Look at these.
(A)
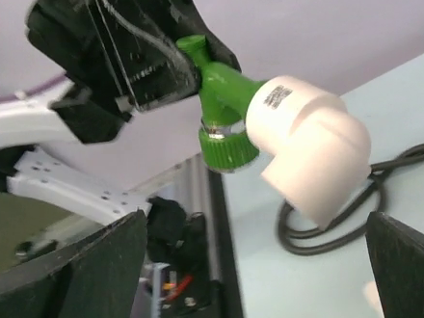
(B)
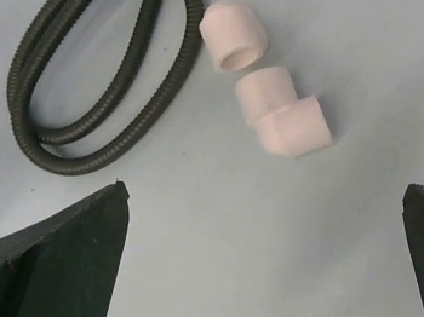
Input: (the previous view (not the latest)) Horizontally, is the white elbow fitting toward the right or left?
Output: Right
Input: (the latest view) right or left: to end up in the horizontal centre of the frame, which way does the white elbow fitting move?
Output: Left
